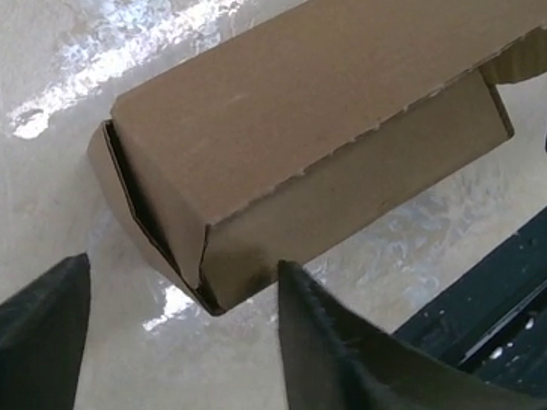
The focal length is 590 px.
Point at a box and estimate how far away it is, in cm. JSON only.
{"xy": [326, 118], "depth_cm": 12.4}
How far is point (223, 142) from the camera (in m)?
0.128
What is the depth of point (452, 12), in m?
0.139
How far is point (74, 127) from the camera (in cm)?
24.8
